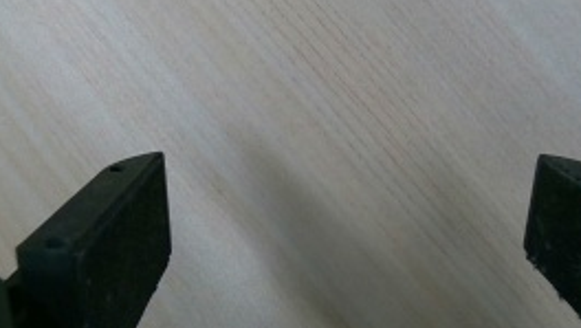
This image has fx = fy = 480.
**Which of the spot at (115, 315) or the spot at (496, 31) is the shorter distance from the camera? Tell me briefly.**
The spot at (115, 315), I think.

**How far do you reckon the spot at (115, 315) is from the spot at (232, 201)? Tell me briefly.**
Looks like 0.059 m.

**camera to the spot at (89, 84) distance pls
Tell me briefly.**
Depth: 0.132 m.

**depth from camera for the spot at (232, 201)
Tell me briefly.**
The depth is 0.131 m.

